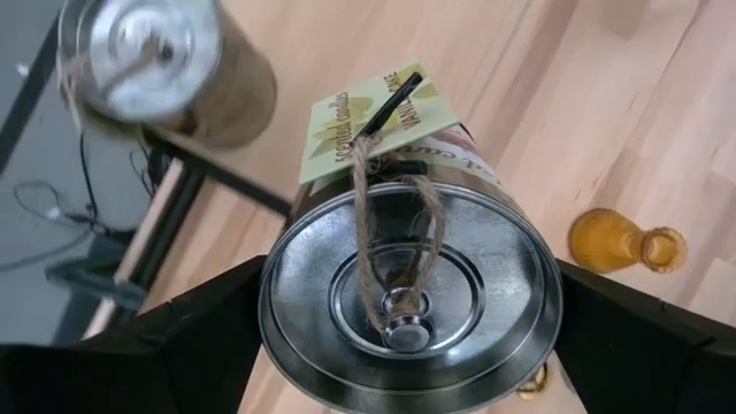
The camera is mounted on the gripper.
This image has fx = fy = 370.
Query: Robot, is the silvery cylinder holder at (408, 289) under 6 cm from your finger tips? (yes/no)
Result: yes
